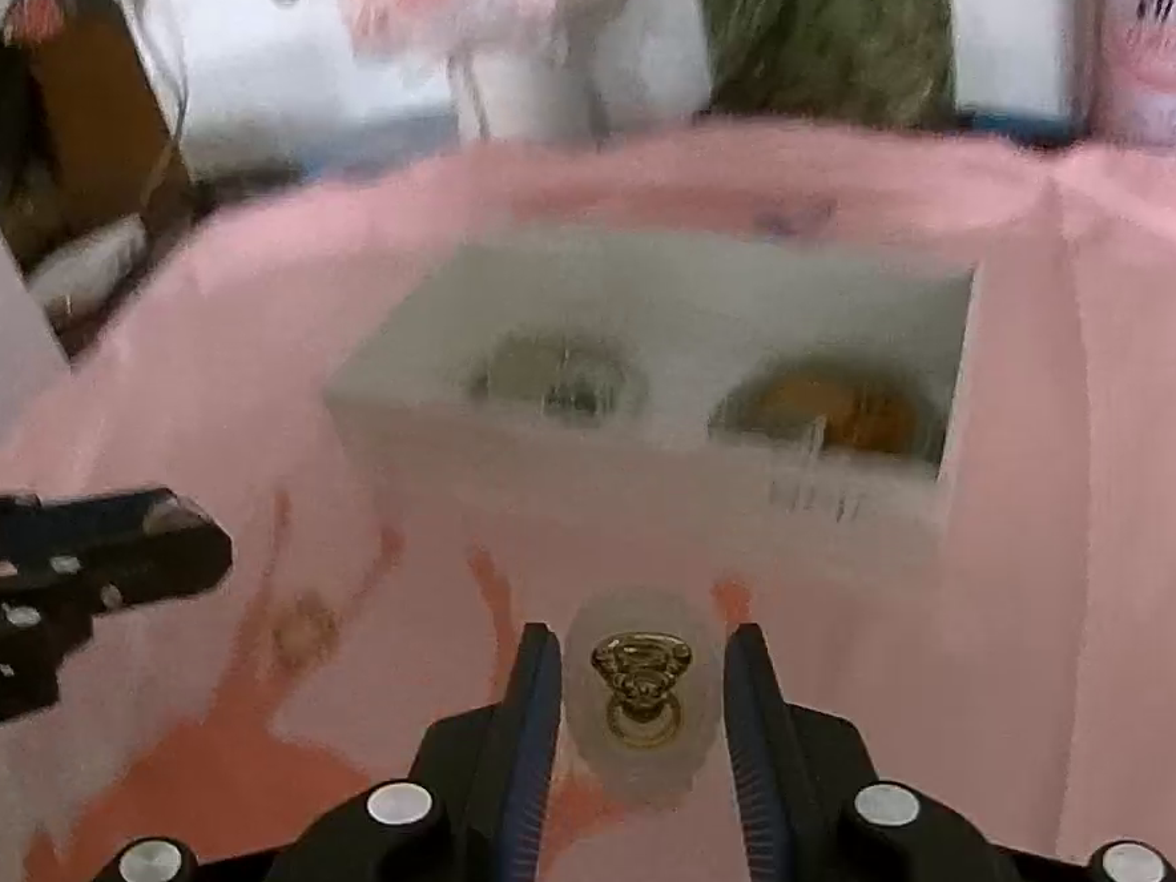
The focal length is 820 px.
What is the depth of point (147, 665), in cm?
22.3
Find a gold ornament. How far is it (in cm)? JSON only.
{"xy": [643, 704], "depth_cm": 11.9}
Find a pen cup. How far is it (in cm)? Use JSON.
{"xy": [1159, 39], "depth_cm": 26.4}
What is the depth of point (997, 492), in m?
0.217
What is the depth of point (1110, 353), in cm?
24.8
